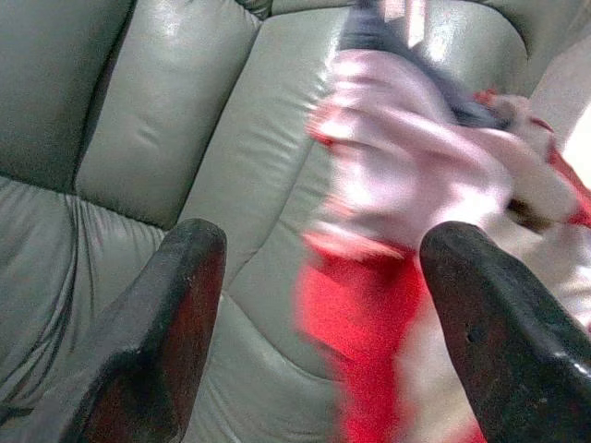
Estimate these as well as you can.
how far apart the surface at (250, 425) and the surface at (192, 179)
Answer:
Roughly 52.4 centimetres.
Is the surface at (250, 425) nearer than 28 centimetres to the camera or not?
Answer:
No.
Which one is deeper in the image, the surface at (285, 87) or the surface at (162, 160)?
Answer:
The surface at (162, 160).
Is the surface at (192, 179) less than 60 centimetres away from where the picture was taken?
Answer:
No.
